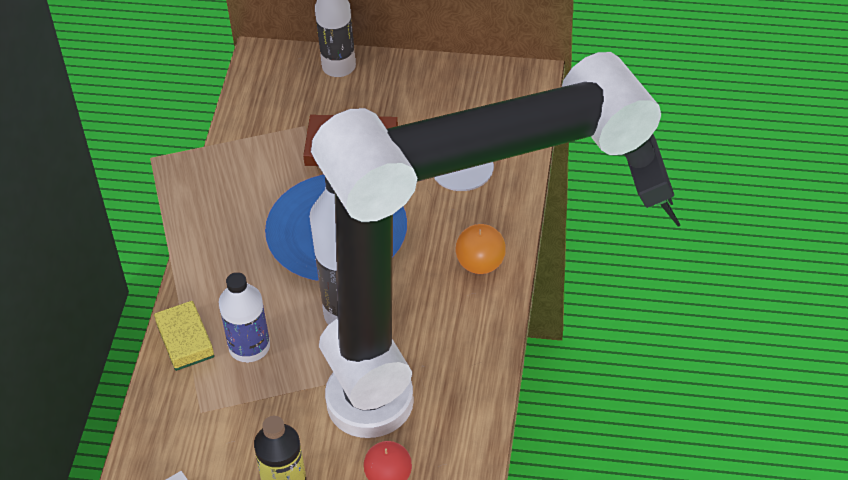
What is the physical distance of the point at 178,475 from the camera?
8.248ft

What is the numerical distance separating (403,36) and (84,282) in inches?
35.62

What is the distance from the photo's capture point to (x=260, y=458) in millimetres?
2442

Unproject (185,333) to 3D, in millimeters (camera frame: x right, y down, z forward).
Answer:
(-366, 143, 2673)

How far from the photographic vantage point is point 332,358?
250.7cm

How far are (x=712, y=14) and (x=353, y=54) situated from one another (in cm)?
153.5

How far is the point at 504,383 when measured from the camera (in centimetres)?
262.5

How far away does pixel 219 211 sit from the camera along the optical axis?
286.8 cm

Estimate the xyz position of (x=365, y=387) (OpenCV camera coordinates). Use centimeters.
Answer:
(-8.3, 21.0, 247.9)

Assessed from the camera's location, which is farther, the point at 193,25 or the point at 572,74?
the point at 193,25

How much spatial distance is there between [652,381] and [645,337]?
11.4cm

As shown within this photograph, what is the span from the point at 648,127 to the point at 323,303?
589 mm

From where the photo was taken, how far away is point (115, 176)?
404.8 centimetres

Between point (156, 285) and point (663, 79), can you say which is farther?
point (663, 79)

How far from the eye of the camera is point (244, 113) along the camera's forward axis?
3.010 meters

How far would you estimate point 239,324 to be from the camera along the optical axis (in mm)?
2596

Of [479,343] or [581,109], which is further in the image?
[479,343]
